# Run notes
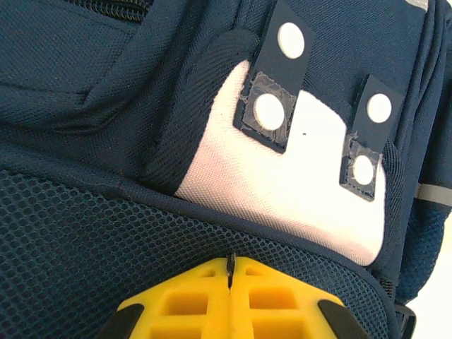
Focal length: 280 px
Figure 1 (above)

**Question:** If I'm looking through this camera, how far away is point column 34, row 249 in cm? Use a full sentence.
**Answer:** The distance from the camera to point column 34, row 249 comes out to 6.8 cm.

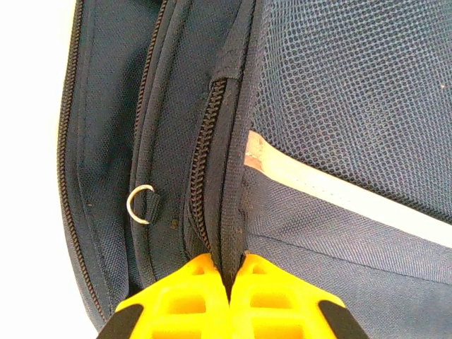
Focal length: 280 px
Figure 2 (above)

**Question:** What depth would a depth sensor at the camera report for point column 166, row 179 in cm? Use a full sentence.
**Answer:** Relative to the camera, point column 166, row 179 sits at a depth of 10.4 cm.

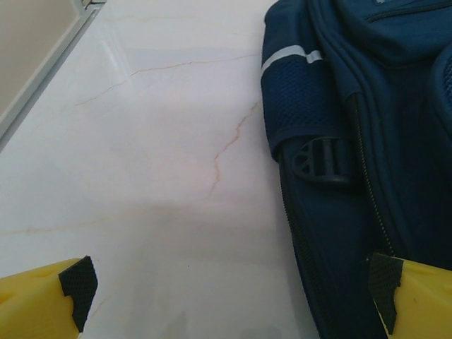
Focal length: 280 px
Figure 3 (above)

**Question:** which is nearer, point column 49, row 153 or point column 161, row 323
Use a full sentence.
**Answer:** For point column 49, row 153 versus point column 161, row 323, closer to the camera is point column 161, row 323.

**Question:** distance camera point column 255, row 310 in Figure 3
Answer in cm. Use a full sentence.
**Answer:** Along the camera's viewing axis, point column 255, row 310 in Figure 3 is 14.9 cm out.

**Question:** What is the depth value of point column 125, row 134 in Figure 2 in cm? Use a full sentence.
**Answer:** The range from the camera to point column 125, row 134 in Figure 2 is 11.4 cm.

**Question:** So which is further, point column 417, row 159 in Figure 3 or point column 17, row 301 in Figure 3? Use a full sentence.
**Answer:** Between point column 417, row 159 in Figure 3 and point column 17, row 301 in Figure 3, the greater distance from the camera belongs to point column 417, row 159 in Figure 3.

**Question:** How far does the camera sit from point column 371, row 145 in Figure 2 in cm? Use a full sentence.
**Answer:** Point column 371, row 145 in Figure 2 has a depth from the camera of 10.1 cm.

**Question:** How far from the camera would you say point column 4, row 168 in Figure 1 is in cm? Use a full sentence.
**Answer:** The camera is separated from point column 4, row 168 in Figure 1 by 6.6 cm.

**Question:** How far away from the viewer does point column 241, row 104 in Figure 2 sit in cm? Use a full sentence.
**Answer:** From the lens, point column 241, row 104 in Figure 2 is about 8.0 cm away.

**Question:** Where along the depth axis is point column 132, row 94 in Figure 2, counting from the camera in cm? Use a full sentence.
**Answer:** Point column 132, row 94 in Figure 2 has a depth from the camera of 11.3 cm.

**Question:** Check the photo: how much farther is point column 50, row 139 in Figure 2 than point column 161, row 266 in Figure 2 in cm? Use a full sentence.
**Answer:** Along the depth axis, point column 50, row 139 in Figure 2 lies beyond point column 161, row 266 in Figure 2 by 2.8 cm.

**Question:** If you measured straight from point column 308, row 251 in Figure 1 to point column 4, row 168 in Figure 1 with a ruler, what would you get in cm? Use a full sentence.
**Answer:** The direct distance between point column 308, row 251 in Figure 1 and point column 4, row 168 in Figure 1 works out to 9.0 cm.

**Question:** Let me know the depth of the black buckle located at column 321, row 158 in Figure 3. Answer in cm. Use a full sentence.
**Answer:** Relative to the camera, the black buckle located at column 321, row 158 in Figure 3 sits at a depth of 15.9 cm.

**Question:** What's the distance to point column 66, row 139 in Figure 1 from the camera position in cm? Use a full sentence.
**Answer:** The distance between the lens and point column 66, row 139 in Figure 1 is 7.7 cm.

